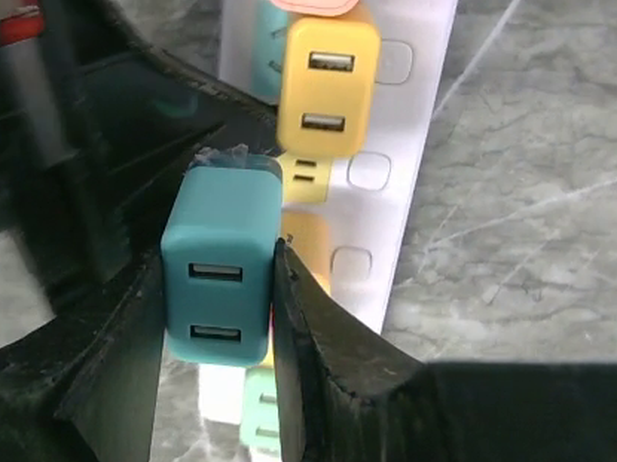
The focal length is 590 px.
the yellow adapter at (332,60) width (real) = 1.0 inches
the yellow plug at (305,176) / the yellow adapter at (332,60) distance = 2.8 inches
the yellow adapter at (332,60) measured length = 1.6 inches
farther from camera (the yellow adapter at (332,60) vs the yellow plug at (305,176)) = the yellow plug
